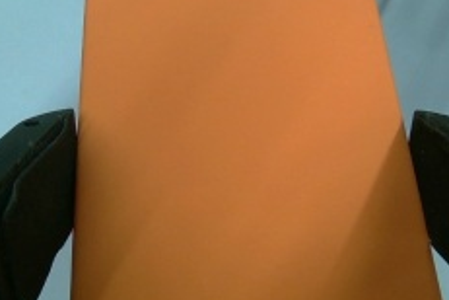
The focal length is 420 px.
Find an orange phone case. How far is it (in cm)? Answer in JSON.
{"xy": [253, 263], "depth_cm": 8.0}
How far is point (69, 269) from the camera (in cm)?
20.4
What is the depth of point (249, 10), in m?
0.098
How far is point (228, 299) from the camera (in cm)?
7.7
